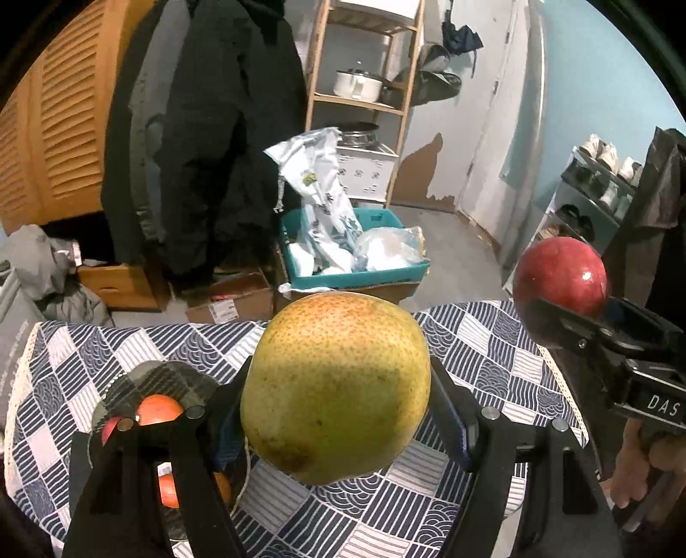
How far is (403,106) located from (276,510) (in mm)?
952

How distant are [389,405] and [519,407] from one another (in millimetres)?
466

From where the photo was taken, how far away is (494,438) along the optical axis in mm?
58

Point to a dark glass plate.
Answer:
[159,378]

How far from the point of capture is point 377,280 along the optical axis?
61.9 cm

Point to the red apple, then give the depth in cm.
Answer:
(560, 277), 9.9 cm

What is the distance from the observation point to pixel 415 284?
0.682 meters

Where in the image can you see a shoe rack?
(596, 193)

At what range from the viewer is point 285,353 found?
0.078m

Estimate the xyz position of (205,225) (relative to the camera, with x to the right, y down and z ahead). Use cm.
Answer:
(-31.6, -14.7, 54.2)

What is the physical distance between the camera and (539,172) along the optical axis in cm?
109.6

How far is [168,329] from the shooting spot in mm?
362

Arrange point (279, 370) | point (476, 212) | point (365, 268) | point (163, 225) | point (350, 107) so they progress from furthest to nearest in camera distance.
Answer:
1. point (476, 212)
2. point (350, 107)
3. point (365, 268)
4. point (163, 225)
5. point (279, 370)

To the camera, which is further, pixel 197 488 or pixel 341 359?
pixel 341 359

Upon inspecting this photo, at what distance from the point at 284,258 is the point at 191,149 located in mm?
332

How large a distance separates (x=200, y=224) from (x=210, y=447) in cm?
57.4

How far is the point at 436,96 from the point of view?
2.168 feet

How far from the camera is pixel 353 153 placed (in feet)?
2.254

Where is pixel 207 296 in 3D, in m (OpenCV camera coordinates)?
(-0.418, 0.022, 0.751)

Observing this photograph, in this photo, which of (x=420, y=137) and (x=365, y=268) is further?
(x=420, y=137)

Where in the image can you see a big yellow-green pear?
(337, 386)
